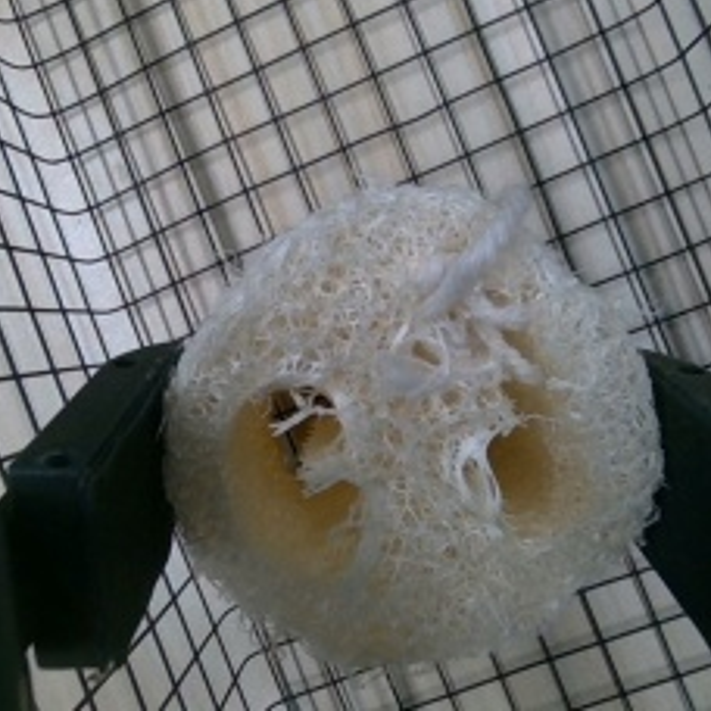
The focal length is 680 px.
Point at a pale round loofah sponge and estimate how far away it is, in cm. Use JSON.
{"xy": [416, 447], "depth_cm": 7.1}
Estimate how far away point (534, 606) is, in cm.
7.4
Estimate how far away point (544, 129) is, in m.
0.158
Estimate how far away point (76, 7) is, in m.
0.170
